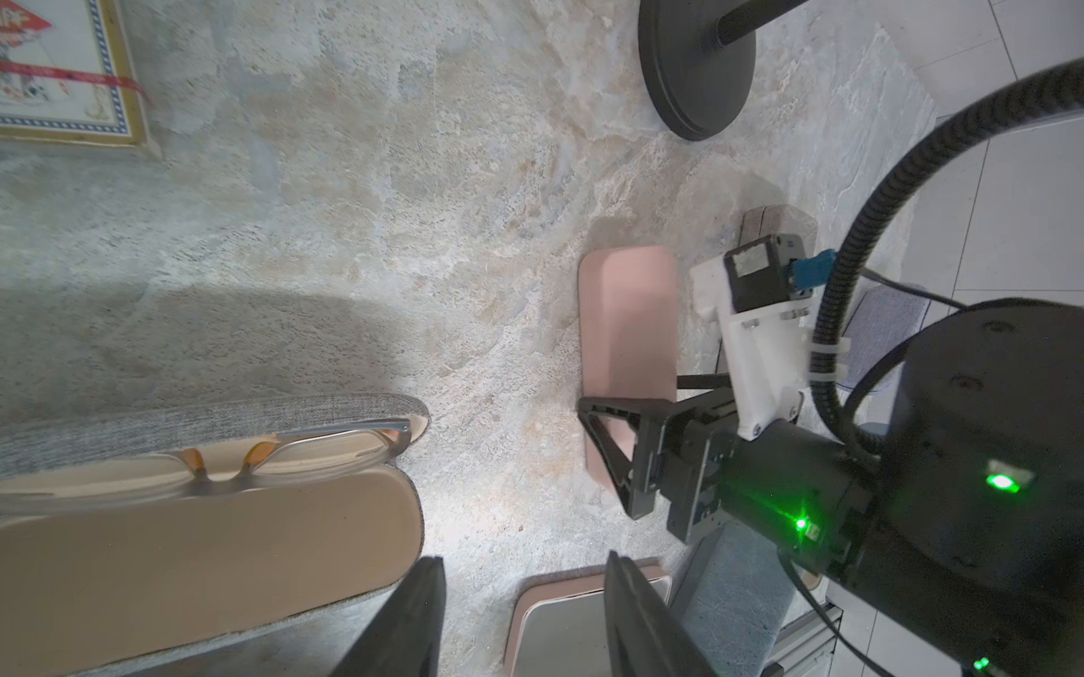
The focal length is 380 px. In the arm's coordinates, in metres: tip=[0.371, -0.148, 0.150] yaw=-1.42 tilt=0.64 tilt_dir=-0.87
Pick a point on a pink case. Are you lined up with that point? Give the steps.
Pink case: pixel (624, 316)
Going straight down, the gripper lands at: (411, 440)
Gap right in the image ≈ 0.136 m
Gap up in the image ≈ 0.051 m
Image right, in the arm's axes = (cos(yaw), sin(yaw)) = (cos(-1.42), sin(-1.42)) = (0.150, -0.989)
Image up, in the arm's axes = (-sin(yaw), cos(yaw)) = (0.989, 0.150)
Move = gap right × image right + gap up × image up = 0.136 × (0.150, -0.989) + 0.051 × (0.989, 0.150) = (0.071, -0.127) m
New position = tip + move = (0.371, -0.148) + (0.071, -0.127) = (0.442, -0.275) m
Length of the move = √(0.071² + (-0.127)²) = 0.145 m
Lined up (within 0.02 m)? 0.145 ≥ 0.02, so no
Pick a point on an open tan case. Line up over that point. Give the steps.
Open tan case: pixel (206, 555)
Going straight down, the gripper lands at: (411, 440)
Gap right in the image ≈ -0.081 m
Gap up in the image ≈ -0.036 m
Image right, in the arm's axes = (cos(yaw), sin(yaw)) = (cos(-1.42), sin(-1.42)) = (0.150, -0.989)
Image up, in the arm's axes = (-sin(yaw), cos(yaw)) = (0.989, 0.150)
Move = gap right × image right + gap up × image up = -0.081 × (0.150, -0.989) + (-0.036) × (0.989, 0.150) = (-0.048, 0.075) m
New position = tip + move = (0.371, -0.148) + (-0.048, 0.075) = (0.323, -0.073) m
Length of the move = √((-0.048)² + 0.075²) = 0.089 m
Lined up already (within 0.02 m)? 0.089 ≥ 0.02, so no
